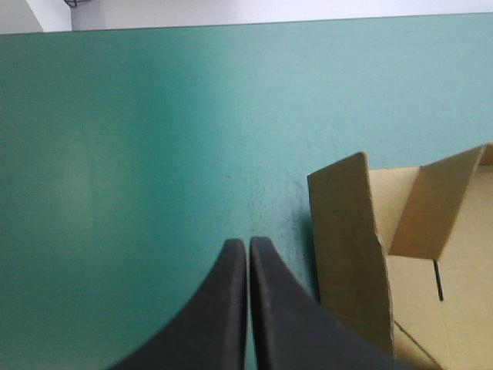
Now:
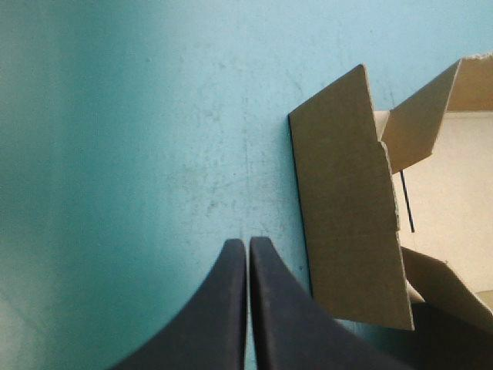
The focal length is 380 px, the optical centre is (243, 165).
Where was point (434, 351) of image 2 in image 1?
out of view
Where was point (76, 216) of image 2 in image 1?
[110, 321]
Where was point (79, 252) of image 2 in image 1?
[112, 355]
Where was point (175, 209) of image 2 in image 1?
hidden
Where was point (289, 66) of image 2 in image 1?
[288, 168]
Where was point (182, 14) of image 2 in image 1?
[195, 140]
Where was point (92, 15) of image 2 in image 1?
[126, 153]
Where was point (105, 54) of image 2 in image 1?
[135, 181]
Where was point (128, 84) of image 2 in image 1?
[153, 203]
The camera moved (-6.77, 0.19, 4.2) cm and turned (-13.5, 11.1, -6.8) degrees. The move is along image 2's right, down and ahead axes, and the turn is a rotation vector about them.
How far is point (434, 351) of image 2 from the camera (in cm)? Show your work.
Same point in image 1: out of view, so can't triangulate
Depth by eye ≈ 32.3 cm
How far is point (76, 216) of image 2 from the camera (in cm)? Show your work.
Same point in image 1: (110, 321)
Lens distortion: small
Corrected for the turn = (110, 321) rotated by (13.5, -11.1, 6.8) degrees = (19, 212)
Shift in x = 19 − 76 = -57 px
Pixels from centre = 19 − 243 = -224 px
Depth = (focal length × move right − pixels from centre × move ahead) / shift = (380 × (-6.77) − (-224) × 4.2) / (-57) = (-2572.6 − (-940.8)) / (-57) = -1631.8 / (-57) = 28.6 cm
